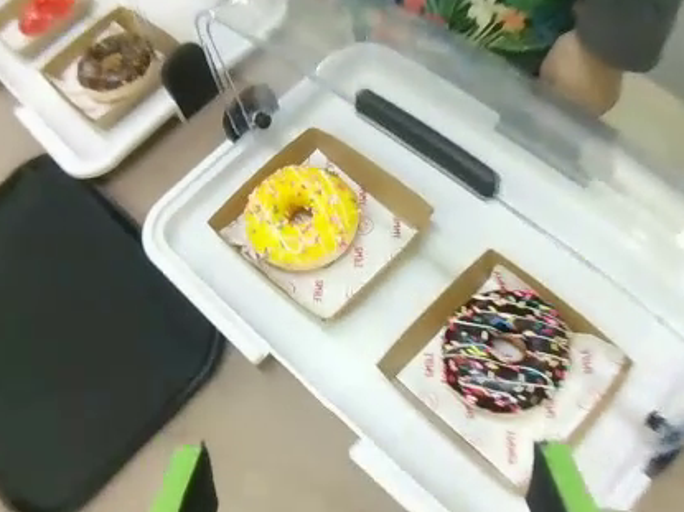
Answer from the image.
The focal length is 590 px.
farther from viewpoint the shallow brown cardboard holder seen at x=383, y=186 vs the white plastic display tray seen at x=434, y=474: shallow brown cardboard holder
